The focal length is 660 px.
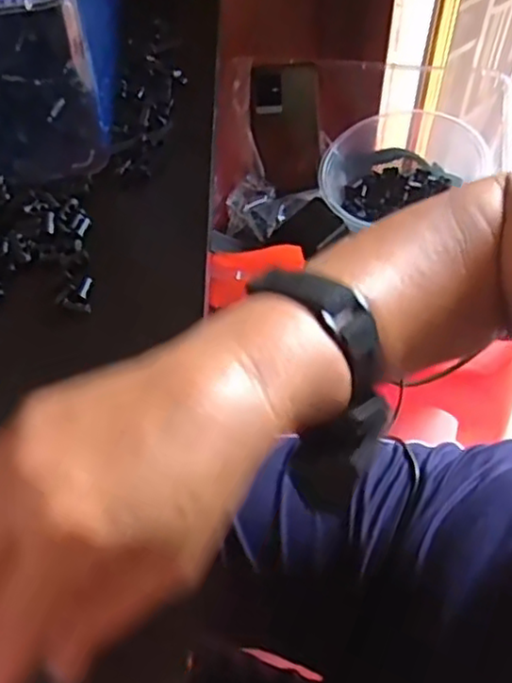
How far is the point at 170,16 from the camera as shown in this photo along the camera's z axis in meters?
0.522

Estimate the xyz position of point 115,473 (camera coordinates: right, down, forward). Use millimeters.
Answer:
(-47, 44, 218)

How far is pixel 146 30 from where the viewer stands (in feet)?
1.698

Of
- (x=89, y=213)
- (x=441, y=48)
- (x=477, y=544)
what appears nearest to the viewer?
(x=477, y=544)

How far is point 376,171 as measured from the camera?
78.4cm

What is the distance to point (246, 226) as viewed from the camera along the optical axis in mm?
721

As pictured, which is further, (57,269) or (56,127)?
(56,127)

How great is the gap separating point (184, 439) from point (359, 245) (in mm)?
170

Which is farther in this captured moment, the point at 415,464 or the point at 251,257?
the point at 251,257

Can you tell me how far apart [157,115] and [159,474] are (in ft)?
1.088

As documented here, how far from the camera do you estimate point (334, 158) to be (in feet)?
2.548

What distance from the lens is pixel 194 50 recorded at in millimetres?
508

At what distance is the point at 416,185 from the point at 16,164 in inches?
18.37

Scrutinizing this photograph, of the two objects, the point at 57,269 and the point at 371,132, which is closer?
the point at 57,269

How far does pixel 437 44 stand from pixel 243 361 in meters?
0.578

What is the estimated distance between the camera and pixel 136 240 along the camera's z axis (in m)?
0.422

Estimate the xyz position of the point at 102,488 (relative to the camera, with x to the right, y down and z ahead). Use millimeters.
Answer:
(-50, 48, 214)

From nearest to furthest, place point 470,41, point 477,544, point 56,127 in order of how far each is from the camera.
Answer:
point 477,544 < point 56,127 < point 470,41

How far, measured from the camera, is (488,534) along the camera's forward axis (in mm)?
386

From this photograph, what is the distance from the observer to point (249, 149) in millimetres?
747

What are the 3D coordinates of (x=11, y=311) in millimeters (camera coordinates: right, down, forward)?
(-152, -18, 402)

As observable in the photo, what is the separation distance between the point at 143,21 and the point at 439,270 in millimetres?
348

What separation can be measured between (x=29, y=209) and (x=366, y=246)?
0.744ft
